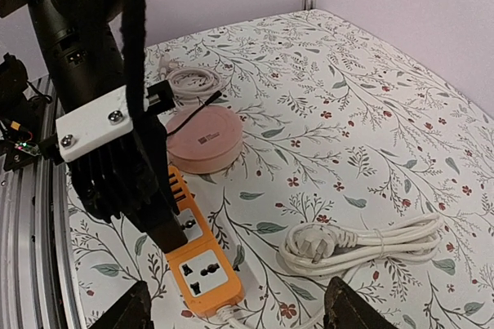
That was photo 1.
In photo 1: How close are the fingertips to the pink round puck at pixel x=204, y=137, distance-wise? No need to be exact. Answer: 25 cm.
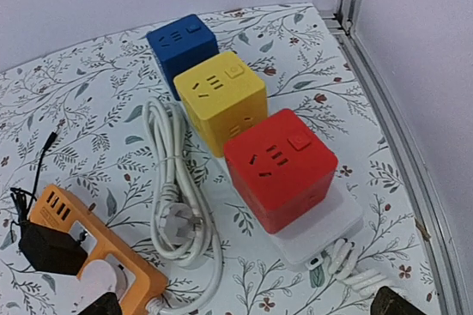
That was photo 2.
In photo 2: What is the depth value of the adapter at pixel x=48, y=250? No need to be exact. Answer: Around 18 cm.
